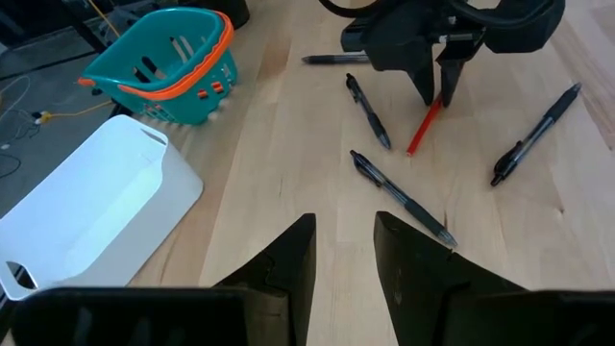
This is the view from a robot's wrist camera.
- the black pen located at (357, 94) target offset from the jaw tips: 4.8 cm to the right, 1.9 cm up, 30.1 cm forward.
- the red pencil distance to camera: 34.2 cm.
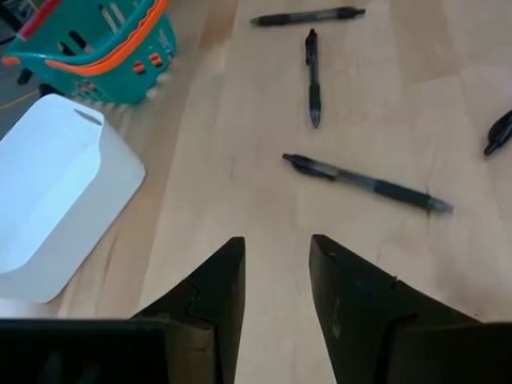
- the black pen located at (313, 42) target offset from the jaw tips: 7.0 cm to the right, 8.5 cm up, 31.5 cm forward.
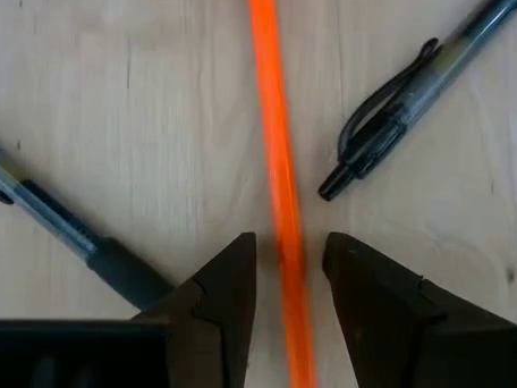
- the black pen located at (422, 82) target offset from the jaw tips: 3.4 cm to the right, 4.9 cm up, 0.4 cm forward.
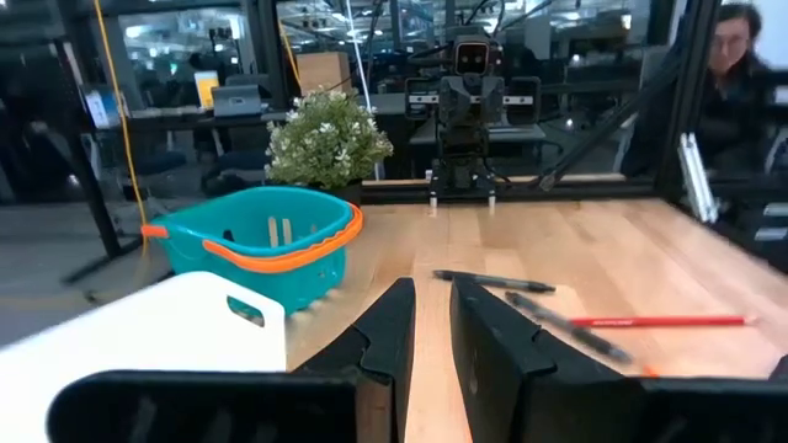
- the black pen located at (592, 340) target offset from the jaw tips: 16.2 cm to the right, 16.0 cm down, 20.1 cm forward.
